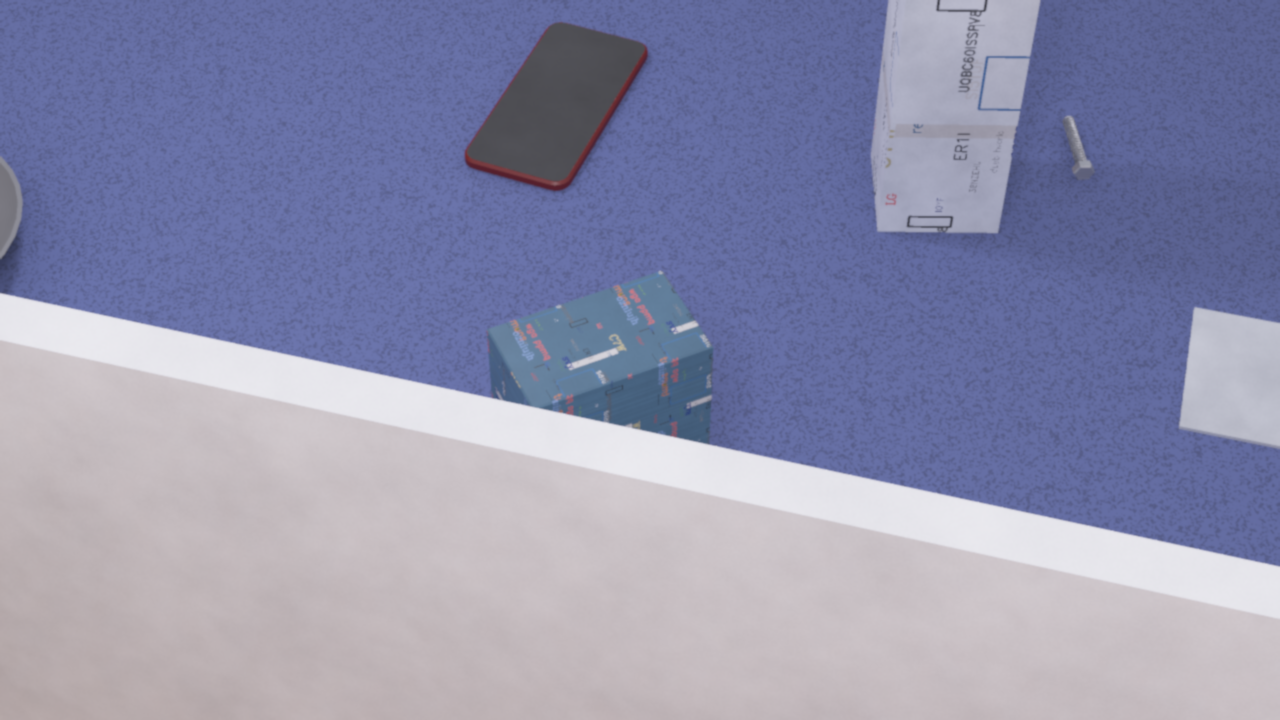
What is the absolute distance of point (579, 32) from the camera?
4.746ft

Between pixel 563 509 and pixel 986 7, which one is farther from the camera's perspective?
pixel 986 7

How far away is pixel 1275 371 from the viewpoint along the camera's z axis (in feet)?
4.081

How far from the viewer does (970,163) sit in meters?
1.281

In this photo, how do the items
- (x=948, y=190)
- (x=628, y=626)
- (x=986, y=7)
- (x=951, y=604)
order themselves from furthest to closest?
1. (x=948, y=190)
2. (x=986, y=7)
3. (x=628, y=626)
4. (x=951, y=604)

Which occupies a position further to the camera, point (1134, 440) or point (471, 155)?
point (471, 155)

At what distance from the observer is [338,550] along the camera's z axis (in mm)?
753

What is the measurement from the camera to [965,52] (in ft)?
3.989

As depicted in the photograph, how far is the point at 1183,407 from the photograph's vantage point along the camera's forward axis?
1225 millimetres

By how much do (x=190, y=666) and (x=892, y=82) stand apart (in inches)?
23.69

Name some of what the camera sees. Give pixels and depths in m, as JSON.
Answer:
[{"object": "phone", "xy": [556, 106], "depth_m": 1.394}]

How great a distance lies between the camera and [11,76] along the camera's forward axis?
1.426m

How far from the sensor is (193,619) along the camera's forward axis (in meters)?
0.818

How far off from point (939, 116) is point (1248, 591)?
0.646 m

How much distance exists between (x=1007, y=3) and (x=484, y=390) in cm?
37.9

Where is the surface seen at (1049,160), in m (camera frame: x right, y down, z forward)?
(0.271, -0.132, 1.372)

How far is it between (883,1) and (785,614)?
85.8 centimetres

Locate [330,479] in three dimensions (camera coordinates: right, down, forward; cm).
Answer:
(-10.8, 4.2, 72.2)
